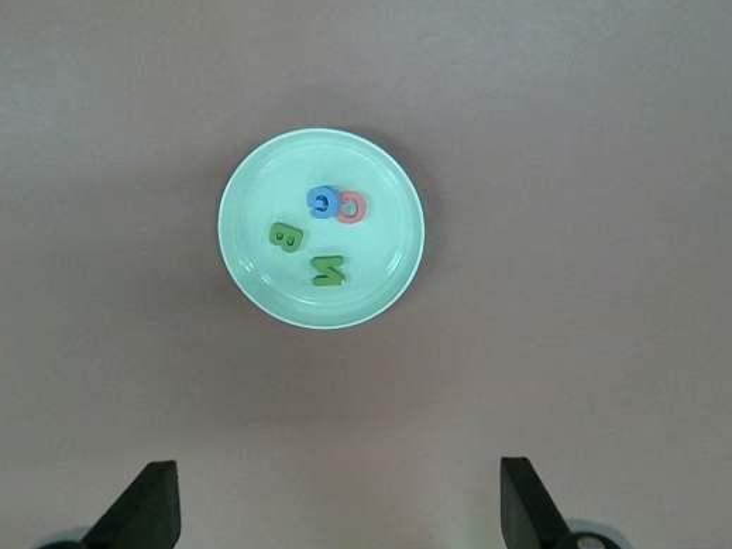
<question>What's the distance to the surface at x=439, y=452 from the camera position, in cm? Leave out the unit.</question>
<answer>62.7</answer>
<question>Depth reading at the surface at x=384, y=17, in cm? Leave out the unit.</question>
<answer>48.4</answer>
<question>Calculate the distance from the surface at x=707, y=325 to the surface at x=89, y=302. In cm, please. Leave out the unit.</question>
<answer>65.5</answer>
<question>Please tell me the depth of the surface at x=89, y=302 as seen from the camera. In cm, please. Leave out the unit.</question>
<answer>58.5</answer>
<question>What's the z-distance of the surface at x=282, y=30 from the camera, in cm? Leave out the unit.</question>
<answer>49.0</answer>
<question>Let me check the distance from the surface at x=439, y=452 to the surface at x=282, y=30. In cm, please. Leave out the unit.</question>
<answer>47.4</answer>
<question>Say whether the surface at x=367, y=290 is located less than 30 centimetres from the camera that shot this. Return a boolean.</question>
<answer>False</answer>
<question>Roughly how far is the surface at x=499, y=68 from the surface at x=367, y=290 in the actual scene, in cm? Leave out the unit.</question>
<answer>24.5</answer>
